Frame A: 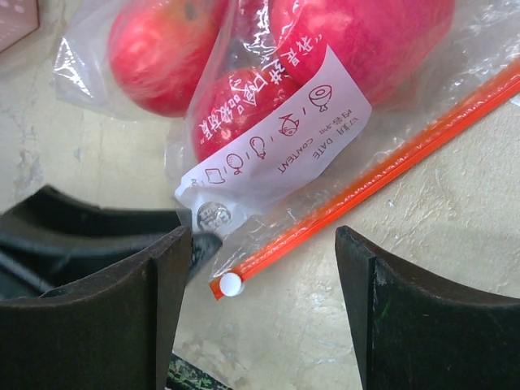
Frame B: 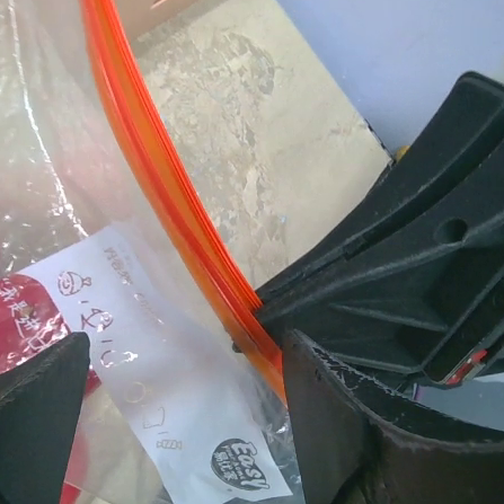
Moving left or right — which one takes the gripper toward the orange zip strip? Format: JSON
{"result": "left"}

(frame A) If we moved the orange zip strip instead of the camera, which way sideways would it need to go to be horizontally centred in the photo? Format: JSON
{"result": "left"}

